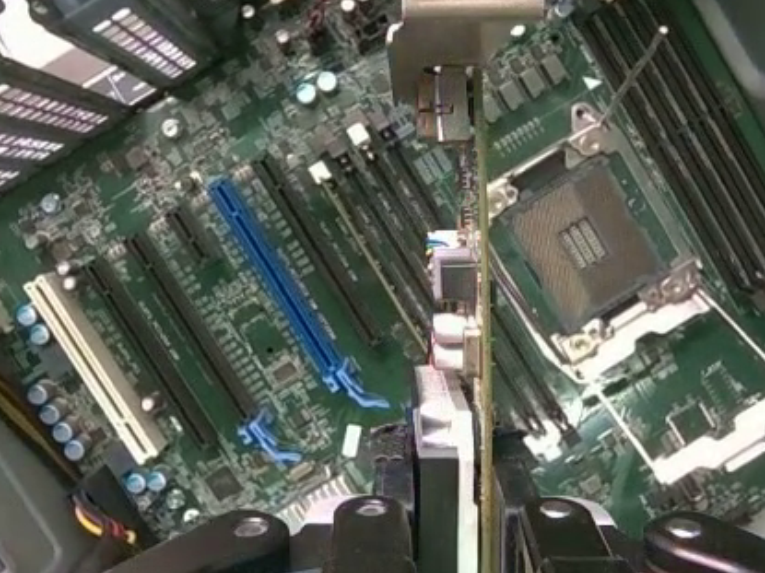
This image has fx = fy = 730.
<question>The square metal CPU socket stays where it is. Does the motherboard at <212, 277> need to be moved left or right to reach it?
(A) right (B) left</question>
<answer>A</answer>
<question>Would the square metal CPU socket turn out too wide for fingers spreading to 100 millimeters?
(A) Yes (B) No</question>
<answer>B</answer>
